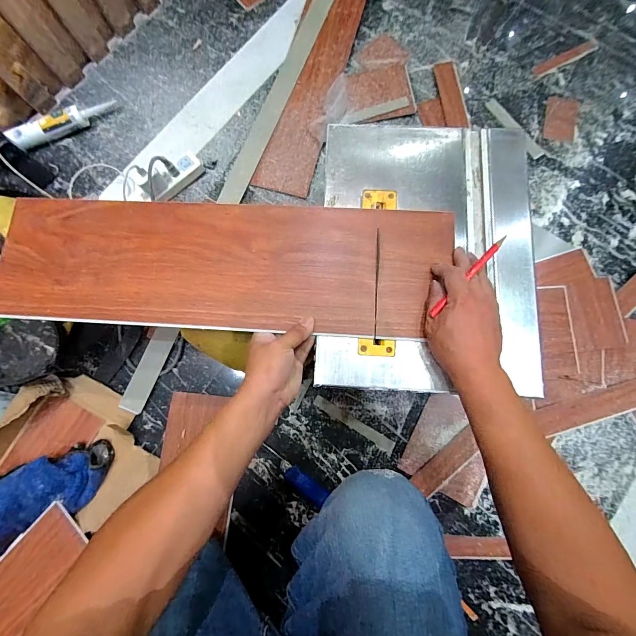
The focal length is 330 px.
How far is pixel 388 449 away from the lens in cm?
67.8

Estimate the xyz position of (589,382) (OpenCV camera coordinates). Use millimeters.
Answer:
(559, 133, 672)

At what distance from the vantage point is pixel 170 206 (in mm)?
496

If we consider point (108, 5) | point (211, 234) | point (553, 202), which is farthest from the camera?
point (108, 5)

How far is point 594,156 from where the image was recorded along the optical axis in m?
0.812

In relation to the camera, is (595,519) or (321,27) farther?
(321,27)

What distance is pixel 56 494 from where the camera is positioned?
654 millimetres

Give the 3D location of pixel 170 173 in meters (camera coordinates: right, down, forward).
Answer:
(-0.354, -0.348, 0.785)

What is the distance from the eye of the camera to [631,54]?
0.874 m

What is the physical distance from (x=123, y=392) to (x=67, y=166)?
62.2cm

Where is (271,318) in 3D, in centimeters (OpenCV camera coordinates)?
(-6.3, 0.1, 44.3)

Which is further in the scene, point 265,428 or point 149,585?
point 265,428

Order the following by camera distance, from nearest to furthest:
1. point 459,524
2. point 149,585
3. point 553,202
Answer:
1. point 149,585
2. point 459,524
3. point 553,202

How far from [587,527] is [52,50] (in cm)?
139.8

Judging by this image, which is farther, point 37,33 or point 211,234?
point 37,33

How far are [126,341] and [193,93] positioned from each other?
0.682 m

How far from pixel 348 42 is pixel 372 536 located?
1120 millimetres

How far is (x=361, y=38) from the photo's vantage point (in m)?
0.897

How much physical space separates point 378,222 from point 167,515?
0.426 metres

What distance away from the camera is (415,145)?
492mm

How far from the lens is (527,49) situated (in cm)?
88.6

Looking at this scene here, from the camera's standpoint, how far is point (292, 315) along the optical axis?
44.2 centimetres

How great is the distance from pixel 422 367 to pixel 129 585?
37.2 centimetres
